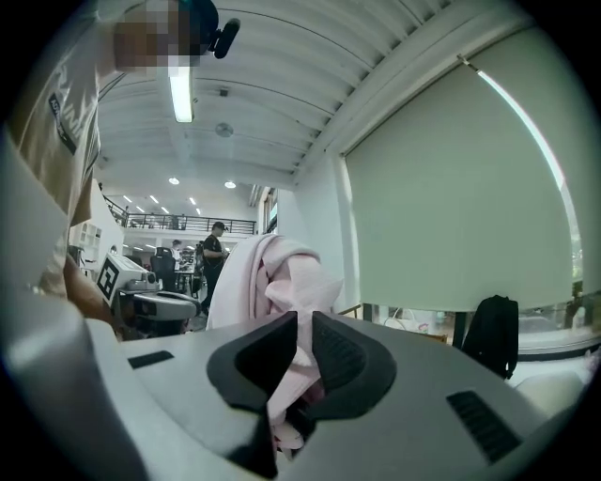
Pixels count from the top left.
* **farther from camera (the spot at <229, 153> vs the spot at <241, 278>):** the spot at <229, 153>
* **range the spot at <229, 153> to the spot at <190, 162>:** 2.4 feet
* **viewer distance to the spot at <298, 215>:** 8.3 feet
